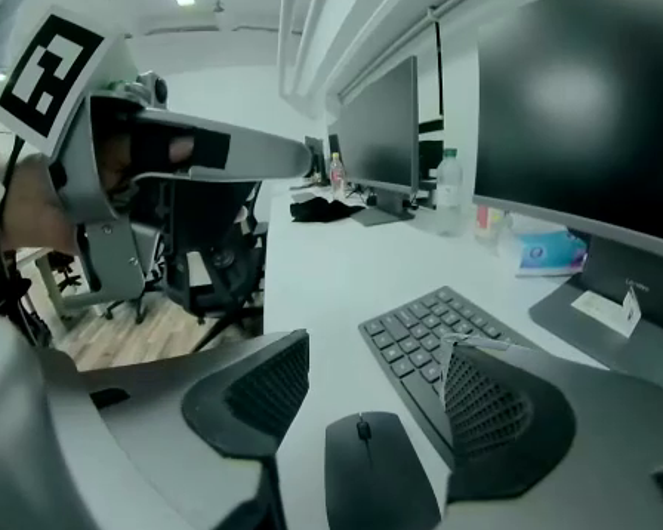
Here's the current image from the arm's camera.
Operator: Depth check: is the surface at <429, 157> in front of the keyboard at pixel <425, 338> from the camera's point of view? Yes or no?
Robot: No
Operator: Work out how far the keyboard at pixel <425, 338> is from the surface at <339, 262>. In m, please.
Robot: 0.251
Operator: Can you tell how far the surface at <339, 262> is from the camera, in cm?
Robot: 43.5
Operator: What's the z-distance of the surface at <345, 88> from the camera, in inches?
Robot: 72.7
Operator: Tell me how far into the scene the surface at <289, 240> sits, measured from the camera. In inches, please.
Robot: 23.4
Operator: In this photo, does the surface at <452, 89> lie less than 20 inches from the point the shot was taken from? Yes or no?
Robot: No
